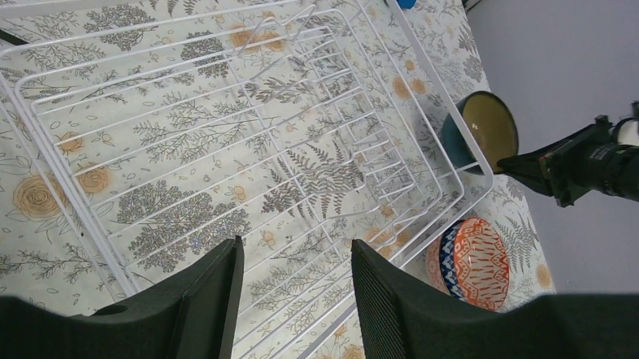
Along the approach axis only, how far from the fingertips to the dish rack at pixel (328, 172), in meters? 0.231 m
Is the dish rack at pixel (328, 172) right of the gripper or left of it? Right
